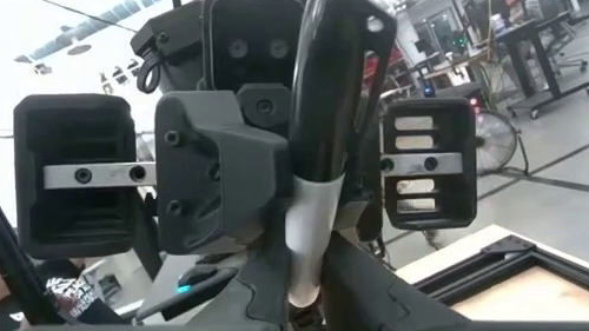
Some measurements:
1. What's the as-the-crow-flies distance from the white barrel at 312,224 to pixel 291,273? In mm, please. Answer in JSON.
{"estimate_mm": 13}
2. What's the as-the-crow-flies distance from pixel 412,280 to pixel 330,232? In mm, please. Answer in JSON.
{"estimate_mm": 662}
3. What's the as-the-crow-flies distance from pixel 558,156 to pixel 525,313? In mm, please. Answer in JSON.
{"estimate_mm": 3136}
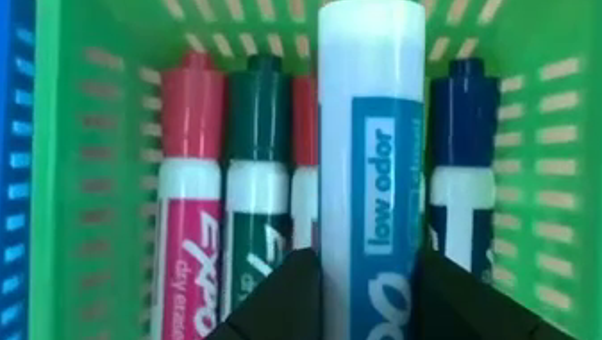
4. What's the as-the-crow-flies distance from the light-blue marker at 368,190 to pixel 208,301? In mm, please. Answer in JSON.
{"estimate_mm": 79}
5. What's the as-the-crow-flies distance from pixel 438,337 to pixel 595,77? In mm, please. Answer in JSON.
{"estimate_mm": 61}
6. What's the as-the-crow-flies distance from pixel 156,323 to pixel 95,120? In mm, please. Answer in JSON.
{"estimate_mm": 58}
